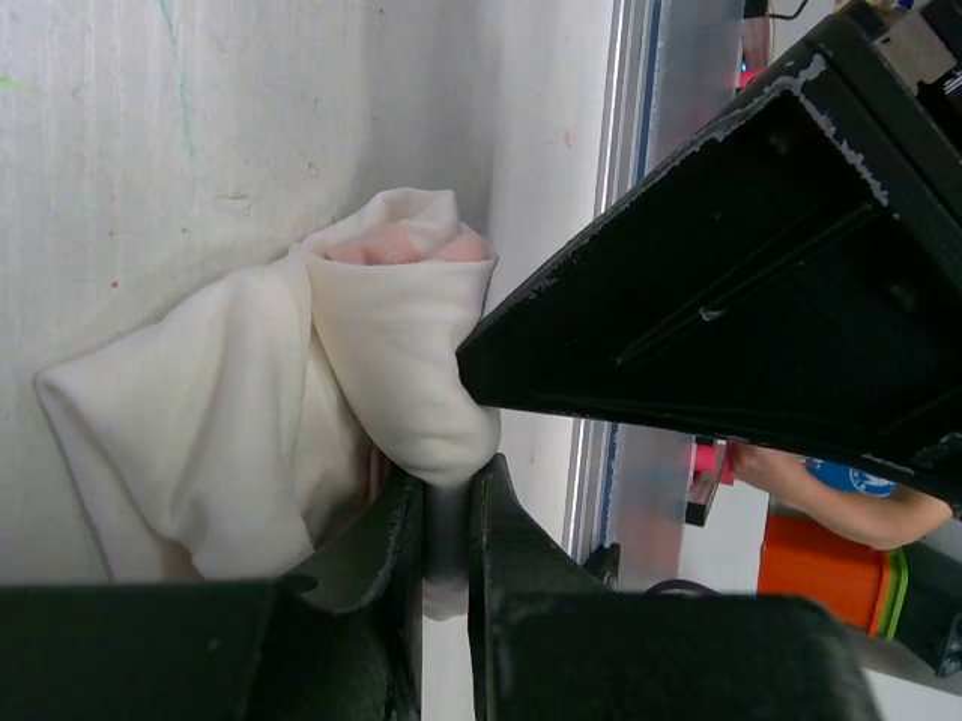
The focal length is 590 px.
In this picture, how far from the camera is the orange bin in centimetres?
196.9 centimetres
